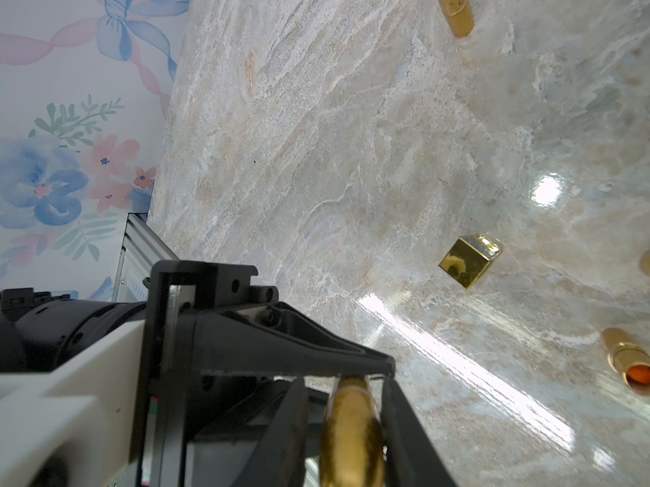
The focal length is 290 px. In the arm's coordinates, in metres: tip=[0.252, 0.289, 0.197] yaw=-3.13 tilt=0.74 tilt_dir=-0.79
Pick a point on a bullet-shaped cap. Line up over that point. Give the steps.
Bullet-shaped cap: pixel (351, 431)
Where the gripper would land: (465, 298)
Gap right in the picture ≈ 0.012 m, after correcting for the viewing angle (in raw pixels, the point is left of the landing spot)
Gap up in the picture ≈ 0.003 m
Picture right, in the arm's axes = (cos(yaw), sin(yaw)) = (cos(-3.13), sin(-3.13)) = (-1.000, -0.012)
Picture up, in the arm's axes = (-sin(yaw), cos(yaw)) = (0.012, -1.000)
Move = gap right × picture right + gap up × picture up = 0.012 × (-1.000, -0.012) + 0.003 × (0.012, -1.000) = (-0.012, -0.003) m
Target = tip + move = (0.252, 0.289) + (-0.012, -0.003) = (0.240, 0.286) m
Length of the move = √((-0.012)² + (-0.003)²) = 0.012 m
Lined up before the move (within 0.02 m)? 0.012 < 0.02, so yes
